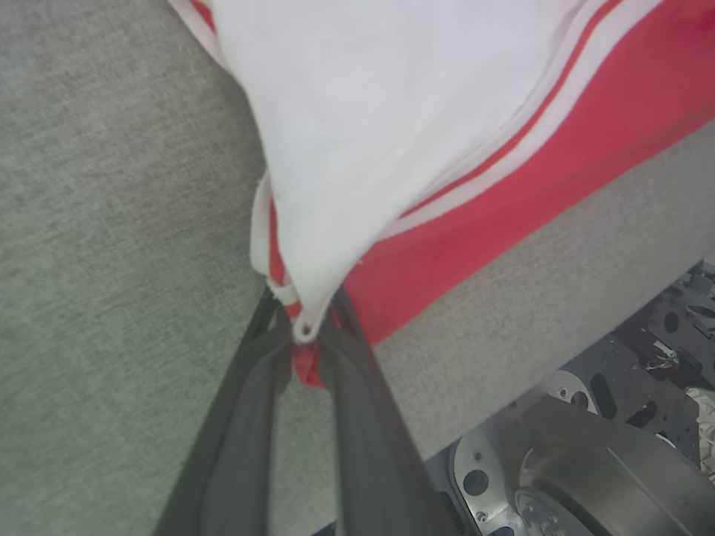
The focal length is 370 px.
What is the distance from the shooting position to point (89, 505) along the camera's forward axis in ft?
0.307

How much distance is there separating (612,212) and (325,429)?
13.2 cm

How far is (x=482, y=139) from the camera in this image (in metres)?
0.106

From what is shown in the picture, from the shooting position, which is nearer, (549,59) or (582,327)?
(549,59)

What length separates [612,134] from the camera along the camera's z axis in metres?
0.125

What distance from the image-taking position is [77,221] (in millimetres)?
84

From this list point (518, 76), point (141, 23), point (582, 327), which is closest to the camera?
point (141, 23)

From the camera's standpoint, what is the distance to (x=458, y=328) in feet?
0.427

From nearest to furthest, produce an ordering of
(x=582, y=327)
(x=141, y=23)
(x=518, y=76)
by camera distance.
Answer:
1. (x=141, y=23)
2. (x=518, y=76)
3. (x=582, y=327)

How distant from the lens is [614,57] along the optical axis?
4.74 inches

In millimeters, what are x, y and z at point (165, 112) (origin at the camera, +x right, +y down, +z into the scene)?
(-50, -41, 88)

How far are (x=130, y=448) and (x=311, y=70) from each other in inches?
4.52

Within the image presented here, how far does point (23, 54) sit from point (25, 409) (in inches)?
3.56

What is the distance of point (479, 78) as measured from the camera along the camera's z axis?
0.104m

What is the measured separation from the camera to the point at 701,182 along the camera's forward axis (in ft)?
0.523

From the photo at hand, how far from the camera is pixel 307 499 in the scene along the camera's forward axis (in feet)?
0.394

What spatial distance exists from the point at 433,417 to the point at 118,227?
11.8 cm

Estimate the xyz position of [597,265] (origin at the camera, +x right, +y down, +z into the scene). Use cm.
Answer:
(9.1, -0.1, 14.5)

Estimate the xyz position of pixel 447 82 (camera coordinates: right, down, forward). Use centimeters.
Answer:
(2.5, -5.2, 10.2)

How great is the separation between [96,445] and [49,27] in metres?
0.110

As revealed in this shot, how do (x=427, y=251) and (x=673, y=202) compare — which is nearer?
(x=427, y=251)

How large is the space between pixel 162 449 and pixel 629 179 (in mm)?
187

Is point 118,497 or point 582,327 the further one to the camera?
point 582,327
